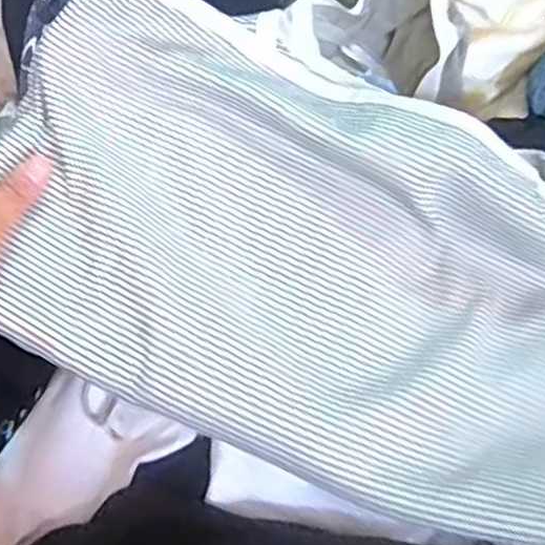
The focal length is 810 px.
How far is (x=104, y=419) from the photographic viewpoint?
1.634 feet

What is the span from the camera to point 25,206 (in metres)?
0.40

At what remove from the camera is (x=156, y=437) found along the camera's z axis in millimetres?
494

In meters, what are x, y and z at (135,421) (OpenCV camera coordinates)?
(-0.084, 0.090, 0.502)

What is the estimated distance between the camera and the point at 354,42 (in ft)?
1.97

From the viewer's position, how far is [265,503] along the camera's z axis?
1.532 ft

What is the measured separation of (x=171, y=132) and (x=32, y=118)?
7.7 centimetres

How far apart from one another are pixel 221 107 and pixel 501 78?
0.880 feet

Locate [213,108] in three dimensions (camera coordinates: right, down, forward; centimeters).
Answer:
(-3.1, -8.7, 42.0)

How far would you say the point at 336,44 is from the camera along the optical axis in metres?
0.59

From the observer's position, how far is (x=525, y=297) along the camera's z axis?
0.45m

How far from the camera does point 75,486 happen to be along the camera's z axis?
488 millimetres

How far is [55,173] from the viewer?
16.06 inches

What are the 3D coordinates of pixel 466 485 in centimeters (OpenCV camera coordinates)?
(8.8, 9.6, 39.9)
